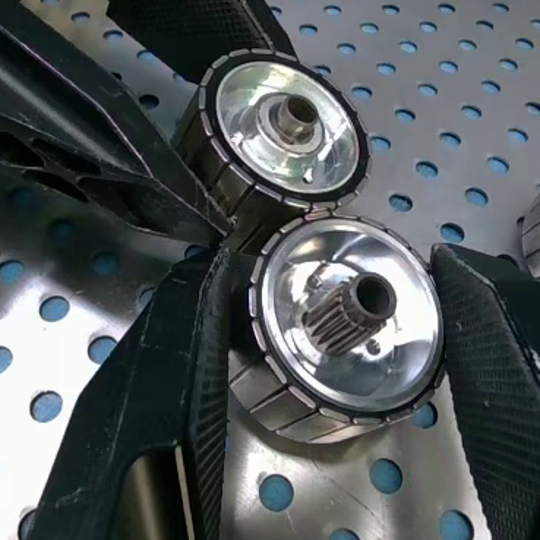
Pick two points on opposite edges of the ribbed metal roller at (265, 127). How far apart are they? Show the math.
True size ≈ 3.4 cm
Edges: (228, 56), (310, 210)
Size in the image = √((310 - 228)² + (210 - 56)²) = 174 px
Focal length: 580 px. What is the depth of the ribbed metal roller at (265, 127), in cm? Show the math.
Depth = focal length × true size / size in the image = 580 × 3.4 / 174 = 11.3 cm
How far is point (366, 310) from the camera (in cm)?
8.4
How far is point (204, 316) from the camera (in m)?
0.08
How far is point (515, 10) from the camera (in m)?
0.21
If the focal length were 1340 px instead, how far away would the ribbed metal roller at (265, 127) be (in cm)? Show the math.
Depth = focal length × true size / size in the image = 1340 × 3.4 / 174 = 26.2 cm
